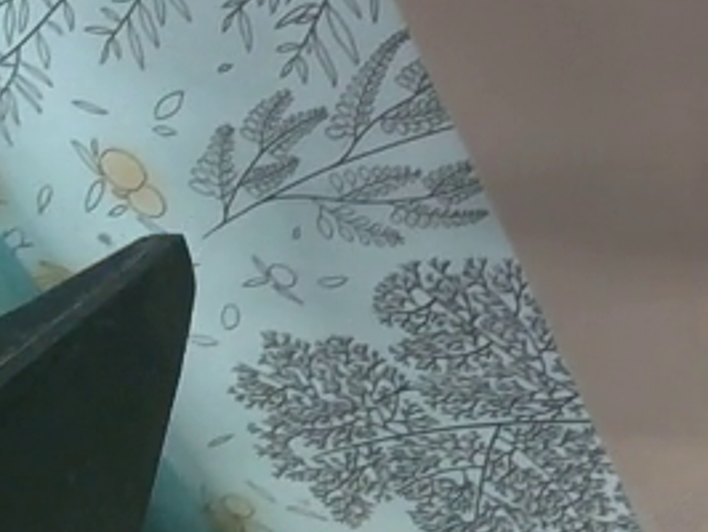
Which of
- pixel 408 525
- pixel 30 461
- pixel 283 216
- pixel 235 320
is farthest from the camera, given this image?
pixel 408 525

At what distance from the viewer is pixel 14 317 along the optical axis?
115 mm

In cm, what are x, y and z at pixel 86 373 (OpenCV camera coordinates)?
(-2.8, 1.1, 11.6)

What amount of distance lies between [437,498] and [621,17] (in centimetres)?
12.3

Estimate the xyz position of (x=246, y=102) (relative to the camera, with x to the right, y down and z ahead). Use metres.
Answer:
(-0.018, -0.029, 0.181)

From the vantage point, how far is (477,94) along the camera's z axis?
6.33 inches

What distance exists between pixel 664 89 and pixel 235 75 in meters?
0.073

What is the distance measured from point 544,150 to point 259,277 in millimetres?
70

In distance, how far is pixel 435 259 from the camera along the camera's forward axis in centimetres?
18.7

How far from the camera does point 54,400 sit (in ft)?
0.353

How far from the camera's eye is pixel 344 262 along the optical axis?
0.196 m

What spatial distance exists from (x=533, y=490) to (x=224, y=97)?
10.1 cm

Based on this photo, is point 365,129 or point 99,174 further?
point 99,174

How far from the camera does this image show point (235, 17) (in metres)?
0.171

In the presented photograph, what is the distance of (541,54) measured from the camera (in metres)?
0.152

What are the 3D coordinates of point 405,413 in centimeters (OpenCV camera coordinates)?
(1.1, 2.9, 21.7)

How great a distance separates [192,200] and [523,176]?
68mm

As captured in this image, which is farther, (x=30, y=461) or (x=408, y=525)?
(x=408, y=525)

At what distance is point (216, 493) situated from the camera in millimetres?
265

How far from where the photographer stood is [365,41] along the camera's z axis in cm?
16.3

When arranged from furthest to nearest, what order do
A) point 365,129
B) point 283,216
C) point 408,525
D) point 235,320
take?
point 408,525 → point 235,320 → point 283,216 → point 365,129

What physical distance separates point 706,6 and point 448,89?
43mm
